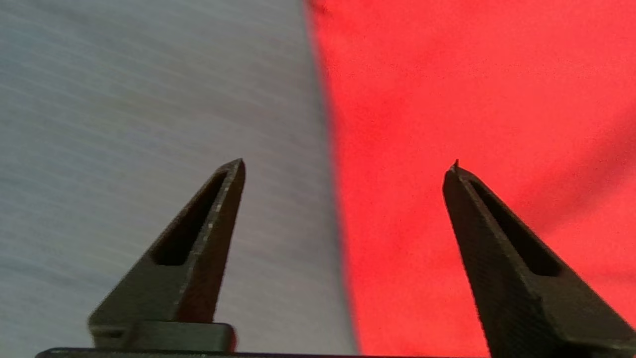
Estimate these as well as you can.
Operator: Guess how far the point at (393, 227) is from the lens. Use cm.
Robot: 16.3 cm or so.
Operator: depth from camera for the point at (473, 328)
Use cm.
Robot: Around 15.9 cm.
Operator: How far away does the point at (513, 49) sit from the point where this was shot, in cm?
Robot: It's roughly 15.8 cm from the lens.
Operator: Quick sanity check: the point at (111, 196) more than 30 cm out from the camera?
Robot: No
